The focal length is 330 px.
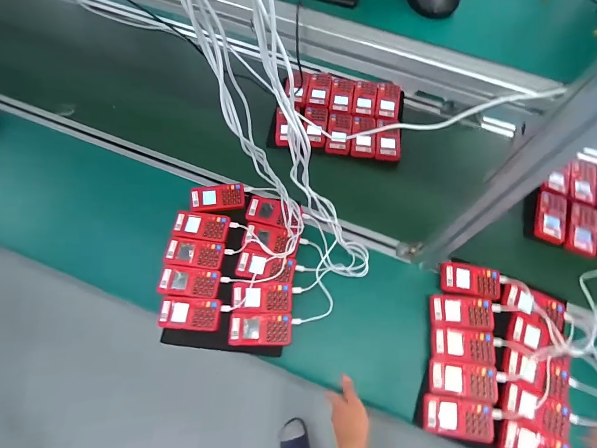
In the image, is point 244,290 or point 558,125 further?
point 244,290

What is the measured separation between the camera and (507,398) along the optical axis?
604mm

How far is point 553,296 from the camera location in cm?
69.5

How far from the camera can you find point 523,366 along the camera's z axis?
2.053 ft

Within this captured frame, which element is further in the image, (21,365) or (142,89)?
(21,365)

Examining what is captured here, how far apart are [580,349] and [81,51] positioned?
62.52 inches

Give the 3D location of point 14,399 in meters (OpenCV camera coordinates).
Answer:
(-1.041, 0.641, 1.282)

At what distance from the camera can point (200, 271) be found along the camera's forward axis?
2.352 feet

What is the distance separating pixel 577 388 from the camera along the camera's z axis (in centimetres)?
59.7

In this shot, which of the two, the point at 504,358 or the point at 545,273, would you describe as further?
the point at 545,273

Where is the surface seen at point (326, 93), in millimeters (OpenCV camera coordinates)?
(77, -357, 892)

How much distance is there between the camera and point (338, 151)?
827 millimetres

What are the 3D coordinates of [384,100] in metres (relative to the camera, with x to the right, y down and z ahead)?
(0.233, -0.333, 0.877)

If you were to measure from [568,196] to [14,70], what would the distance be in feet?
5.341

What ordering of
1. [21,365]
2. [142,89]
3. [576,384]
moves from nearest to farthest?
[576,384] → [142,89] → [21,365]

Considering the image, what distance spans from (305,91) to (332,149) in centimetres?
19.1

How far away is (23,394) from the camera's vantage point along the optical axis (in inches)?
51.46

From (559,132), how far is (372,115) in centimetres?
58.9

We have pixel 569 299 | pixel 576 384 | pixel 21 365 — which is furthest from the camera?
pixel 21 365

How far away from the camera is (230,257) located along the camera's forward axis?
741mm

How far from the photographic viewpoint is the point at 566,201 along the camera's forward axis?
0.767 meters

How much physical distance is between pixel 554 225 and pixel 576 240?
5.6 centimetres

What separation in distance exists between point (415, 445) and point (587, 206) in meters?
1.006
